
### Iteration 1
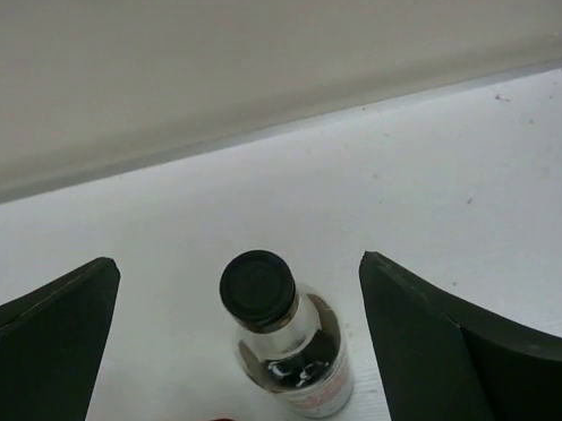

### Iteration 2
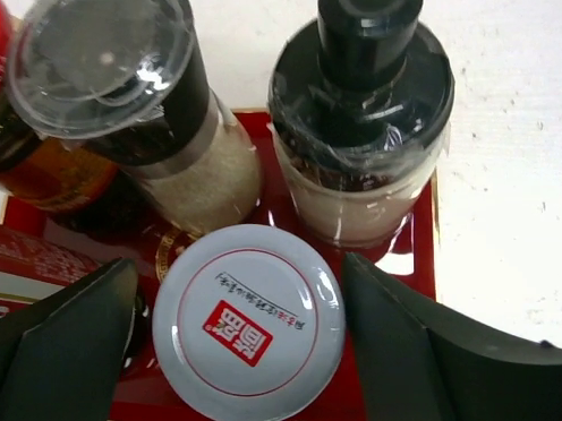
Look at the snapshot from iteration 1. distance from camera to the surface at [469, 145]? Close to 488mm.
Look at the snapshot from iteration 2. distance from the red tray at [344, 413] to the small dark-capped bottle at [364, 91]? 157mm
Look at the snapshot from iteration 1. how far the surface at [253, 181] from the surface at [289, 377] Around 297mm, point to point.
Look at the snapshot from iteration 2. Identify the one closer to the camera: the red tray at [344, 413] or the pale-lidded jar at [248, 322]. Looks like the pale-lidded jar.
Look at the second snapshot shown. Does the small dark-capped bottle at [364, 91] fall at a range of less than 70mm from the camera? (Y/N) N
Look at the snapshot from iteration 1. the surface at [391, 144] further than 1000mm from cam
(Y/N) N
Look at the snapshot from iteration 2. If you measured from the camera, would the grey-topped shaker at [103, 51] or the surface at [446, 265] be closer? That's the grey-topped shaker at [103, 51].
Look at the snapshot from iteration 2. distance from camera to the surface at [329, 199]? The surface at [329, 199] sits about 164mm away.
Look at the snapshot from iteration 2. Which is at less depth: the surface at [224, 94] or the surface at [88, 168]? The closer one is the surface at [88, 168].
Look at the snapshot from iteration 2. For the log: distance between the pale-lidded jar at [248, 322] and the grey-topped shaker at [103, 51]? Somewhere around 93mm.
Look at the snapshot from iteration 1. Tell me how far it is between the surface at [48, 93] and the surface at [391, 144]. Somewhere around 378mm.
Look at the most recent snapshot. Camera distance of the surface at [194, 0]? Maybe 298mm.
